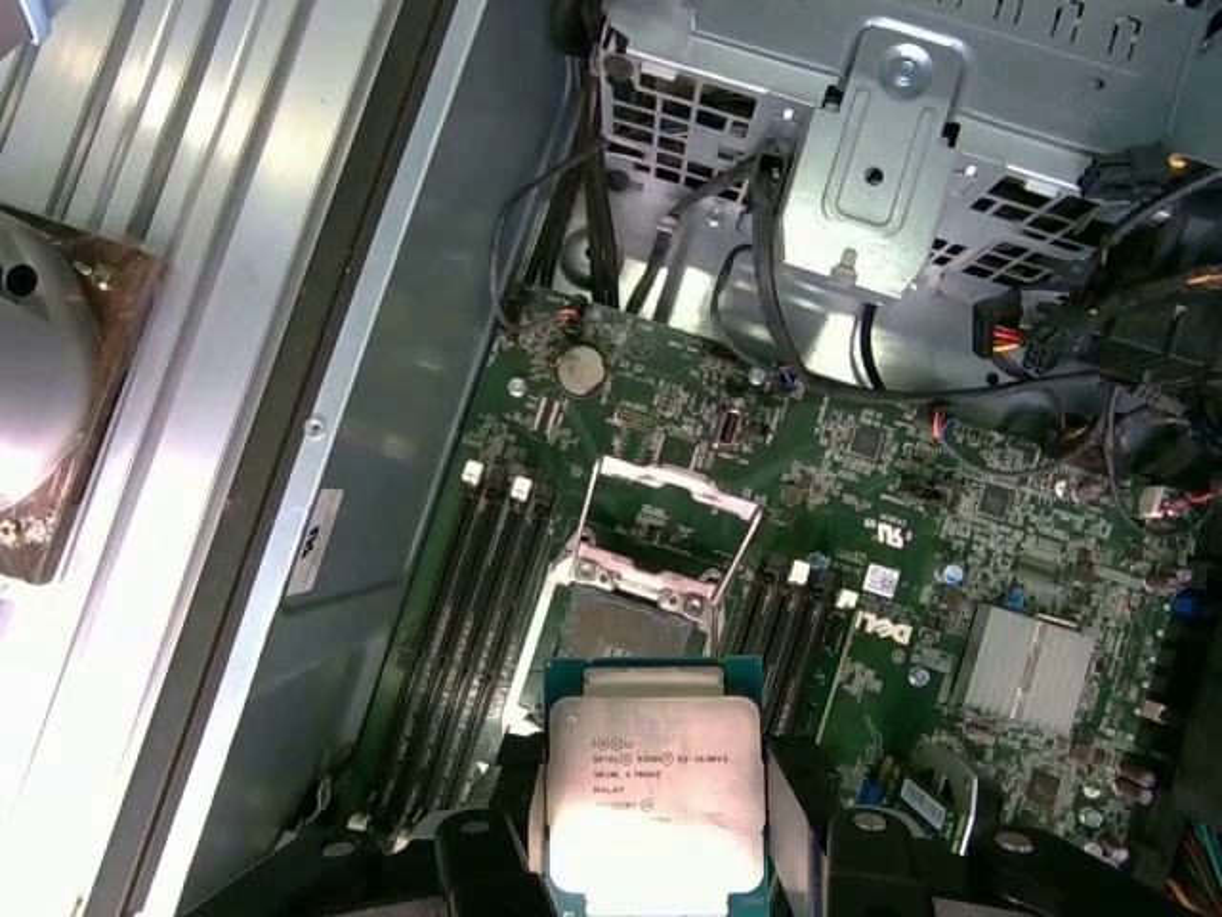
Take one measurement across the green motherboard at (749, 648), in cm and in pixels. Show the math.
Physical size ≈ 30.3 cm
Edge pixels: (425, 545), (1131, 770)
Size in pixels = √((1131 - 425)² + (770 - 545)²) = 741 px
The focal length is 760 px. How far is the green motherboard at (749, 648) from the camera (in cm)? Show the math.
Depth = focal length · physical size / size in pixels = 760 · 30.3 / 741 = 31.1 cm
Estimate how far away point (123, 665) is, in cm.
33.2
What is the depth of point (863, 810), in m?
0.109
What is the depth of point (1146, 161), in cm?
22.5
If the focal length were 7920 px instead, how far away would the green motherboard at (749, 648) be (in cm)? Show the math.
Depth = focal length · physical size / size in pixels = 7920 · 30.3 / 741 = 323.9 cm
